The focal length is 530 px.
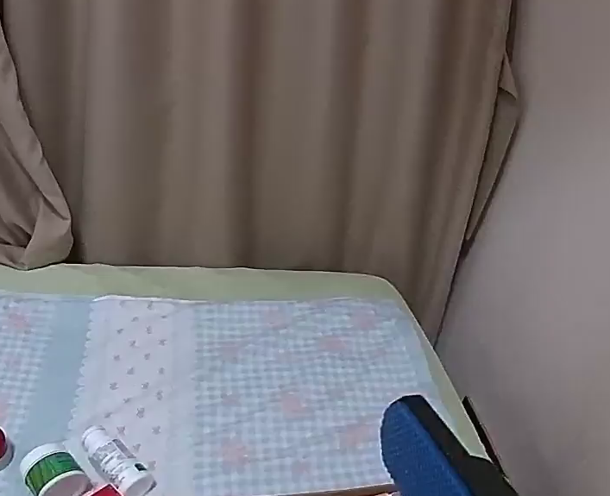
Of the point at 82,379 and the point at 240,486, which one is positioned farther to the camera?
the point at 82,379

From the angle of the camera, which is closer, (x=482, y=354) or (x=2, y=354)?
(x=2, y=354)

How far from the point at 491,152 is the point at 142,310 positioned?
0.830 meters

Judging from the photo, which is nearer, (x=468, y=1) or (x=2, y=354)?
(x=2, y=354)

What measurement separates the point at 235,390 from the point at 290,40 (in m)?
0.674

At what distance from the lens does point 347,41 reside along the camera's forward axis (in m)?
1.034

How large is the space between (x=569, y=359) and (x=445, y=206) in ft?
1.573

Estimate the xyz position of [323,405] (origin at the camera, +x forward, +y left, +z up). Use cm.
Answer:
(79.5, -3.6, -24.2)

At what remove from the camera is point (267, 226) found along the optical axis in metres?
1.200

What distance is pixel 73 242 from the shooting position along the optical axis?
1.064 meters

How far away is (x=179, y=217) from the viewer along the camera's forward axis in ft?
3.644

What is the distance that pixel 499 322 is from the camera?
1093 mm

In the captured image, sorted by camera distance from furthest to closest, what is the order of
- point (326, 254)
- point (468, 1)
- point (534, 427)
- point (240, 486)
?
point (326, 254)
point (468, 1)
point (534, 427)
point (240, 486)

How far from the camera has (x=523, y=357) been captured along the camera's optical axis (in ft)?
3.279

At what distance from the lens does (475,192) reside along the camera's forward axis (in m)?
1.195

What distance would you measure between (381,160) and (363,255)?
235 mm

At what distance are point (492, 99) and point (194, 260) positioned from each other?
76.2cm

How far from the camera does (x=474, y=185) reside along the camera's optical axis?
3.831 ft

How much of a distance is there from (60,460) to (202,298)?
0.472 m

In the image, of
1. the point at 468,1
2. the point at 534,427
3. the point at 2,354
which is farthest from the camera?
the point at 468,1

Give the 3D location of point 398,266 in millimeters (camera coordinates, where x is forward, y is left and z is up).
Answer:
(1255, -226, -44)

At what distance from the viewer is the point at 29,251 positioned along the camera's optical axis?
0.963 m

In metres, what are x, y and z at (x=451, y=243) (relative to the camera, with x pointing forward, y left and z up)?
(1.230, -0.355, 0.010)
